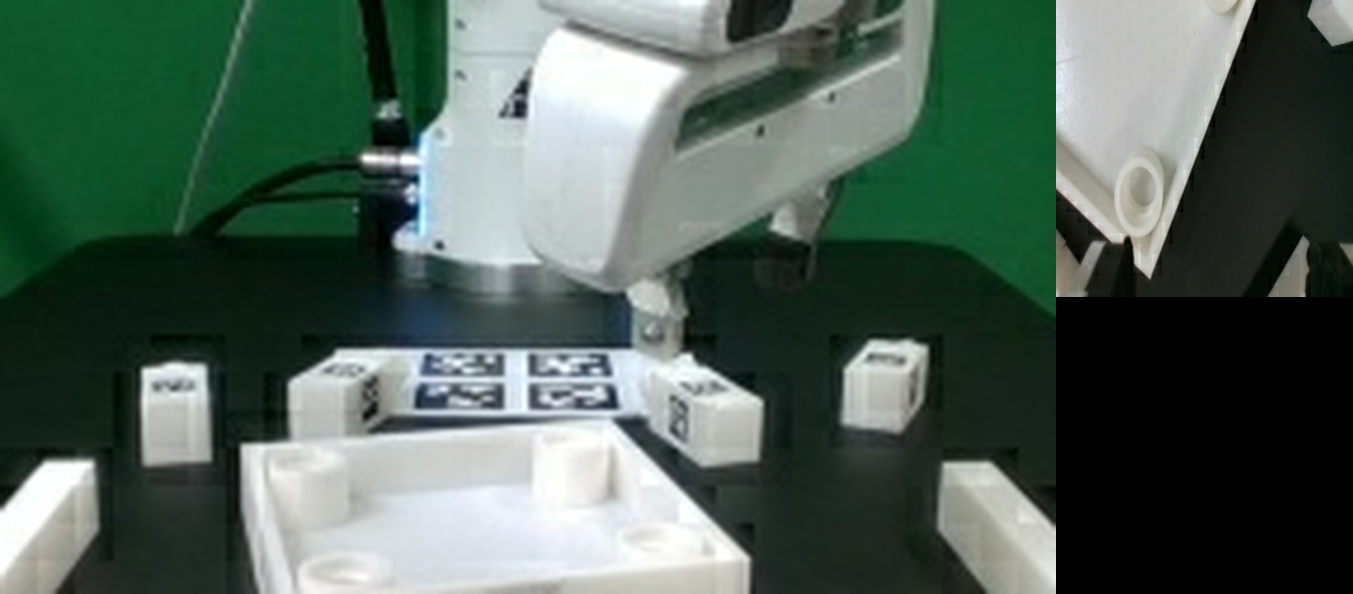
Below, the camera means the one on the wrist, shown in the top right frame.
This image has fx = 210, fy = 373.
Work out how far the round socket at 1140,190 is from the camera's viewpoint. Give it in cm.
17.4 cm
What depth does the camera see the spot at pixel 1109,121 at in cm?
16.6 cm
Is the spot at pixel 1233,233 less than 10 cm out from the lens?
no
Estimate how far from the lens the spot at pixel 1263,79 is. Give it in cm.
18.7 cm
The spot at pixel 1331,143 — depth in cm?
20.3 cm
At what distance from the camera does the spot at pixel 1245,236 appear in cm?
19.6 cm
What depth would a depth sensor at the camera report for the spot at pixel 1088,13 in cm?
15.8 cm
